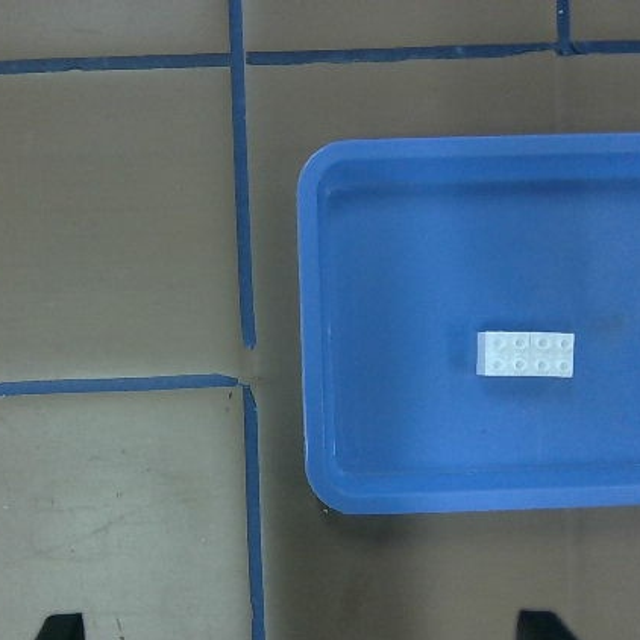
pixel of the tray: [489, 498]
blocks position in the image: [527, 354]
